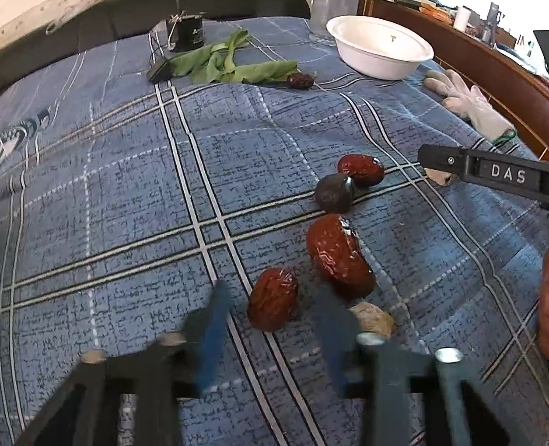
The estimated depth of pixel (226, 374) from the camera is 105 mm.
The estimated depth of pixel (134, 132) from the camera is 197 mm.
The estimated depth of pixel (286, 65) from the camera is 265 mm.
